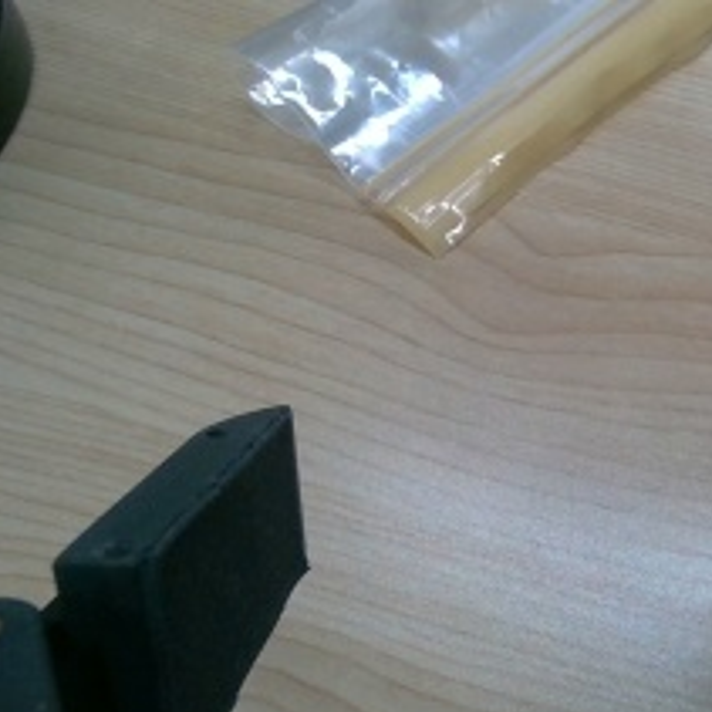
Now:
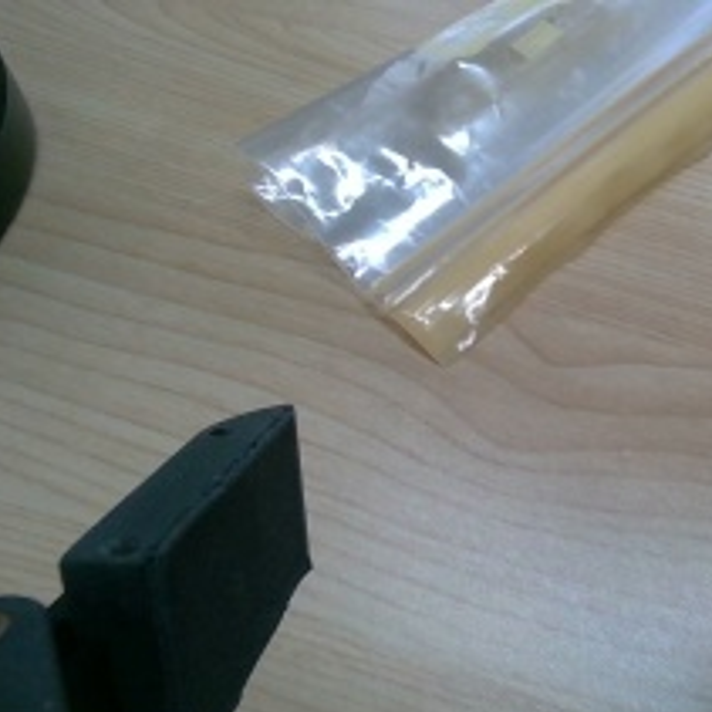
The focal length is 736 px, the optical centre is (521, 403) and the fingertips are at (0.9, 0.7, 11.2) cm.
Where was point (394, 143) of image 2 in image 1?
[386, 45]
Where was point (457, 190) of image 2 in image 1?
[448, 91]
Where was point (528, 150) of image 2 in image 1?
[518, 52]
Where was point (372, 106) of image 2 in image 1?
[364, 8]
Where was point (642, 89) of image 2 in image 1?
out of view
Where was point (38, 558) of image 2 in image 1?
[53, 438]
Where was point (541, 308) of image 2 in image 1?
[531, 203]
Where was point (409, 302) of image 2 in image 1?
[402, 198]
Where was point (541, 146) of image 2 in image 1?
[531, 49]
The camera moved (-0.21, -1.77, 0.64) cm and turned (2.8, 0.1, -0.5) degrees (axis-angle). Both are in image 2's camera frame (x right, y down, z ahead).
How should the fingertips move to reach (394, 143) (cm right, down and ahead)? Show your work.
Match in image 1: (386, 45)
Lens distortion: small
Corrected for the turn = (386, 45) rotated by (-2.8, -0.1, 0.5) degrees = (391, 87)
Disparity in y = 87 - 143 = -56 px
Pixels from centre = 87 - 403 = -316 px
Depth = (focal length × move down - pixels from centre × move ahead) / disparity = (736 × (-1.77) - (-316) × 0.64) / (-56) = (-1302.72 - (-202.24)) / (-56) = -1100.48 / (-56) = 19.7 cm
Right of the camera = (x - centre x) × depth / focal length = (394 - 521) × 19.7 / 736 = -3.4 cm
Down from the camera = (y - centre y) × depth / focal length = (143 - 403) × 19.7 / 736 = -7.0 cm
Offset = (right, down, depth) - fingertips = (-3.4, -7.0, 19.7) - (0.9, 0.7, 11.2) = (-4.3, -7.7, 8.5) cm
Between the fingers? no
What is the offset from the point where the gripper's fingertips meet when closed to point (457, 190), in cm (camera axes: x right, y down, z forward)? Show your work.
Match in image 1: (448, 91)
Lens distortion: small
Corrected for the turn = (448, 91) rotated by (-2.8, -0.1, 0.5) degrees = (451, 132)
Disparity in y = 132 - 190 = -58 px
Pixels from centre = 132 - 403 = -271 px
Depth = (focal length × move down - pixels from centre × move ahead) / disparity = (736 × (-1.77) - (-271) × 0.64) / (-58) = (-1302.72 - (-173.44)) / (-58) = -1129.28 / (-58) = 19.5 cm
Right of the camera = (x - centre x) × depth / focal length = (457 - 521) × 19.5 / 736 = -1.7 cm
Down from the camera = (y - centre y) × depth / focal length = (190 - 403) × 19.5 / 736 = -5.6 cm
Offset = (right, down, depth) - fingertips = (-1.7, -5.6, 19.5) - (0.9, 0.7, 11.2) = (-2.6, -6.3, 8.3) cm
Between the fingers? no
